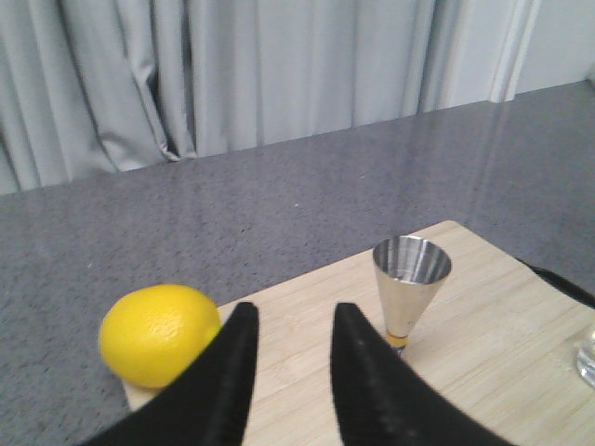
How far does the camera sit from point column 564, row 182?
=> 66.2 centimeters.
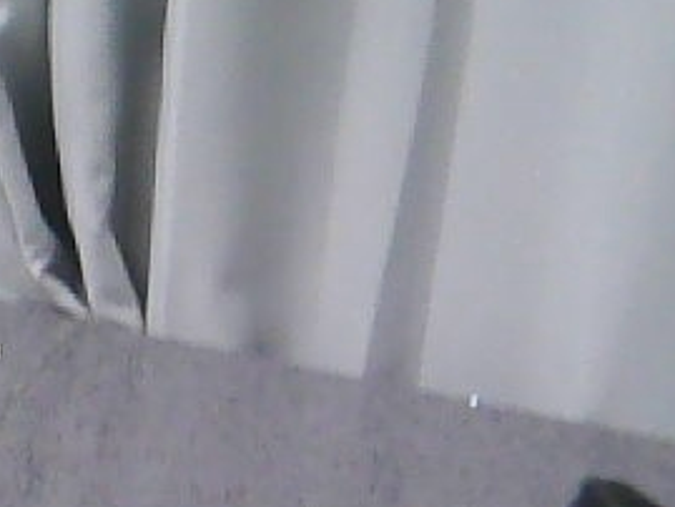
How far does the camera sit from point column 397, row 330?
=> 58.7 centimeters.
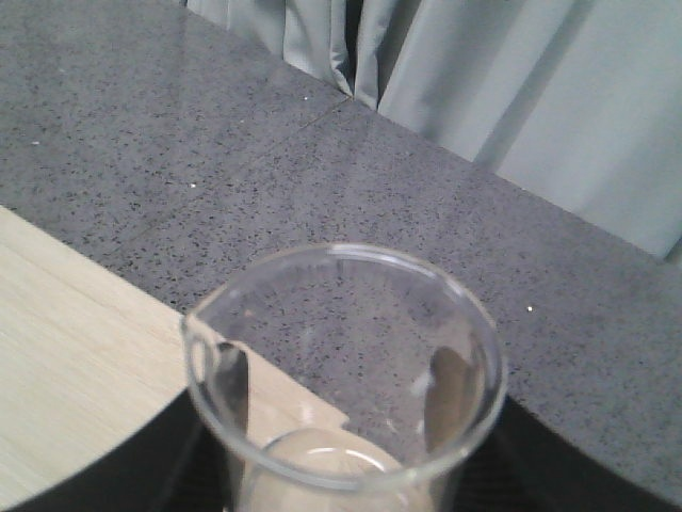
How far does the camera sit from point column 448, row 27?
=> 44.6 centimeters.
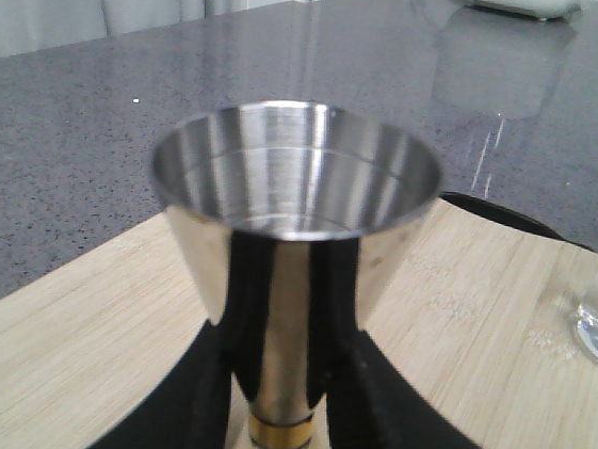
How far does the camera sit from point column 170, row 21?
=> 65.7 centimeters.
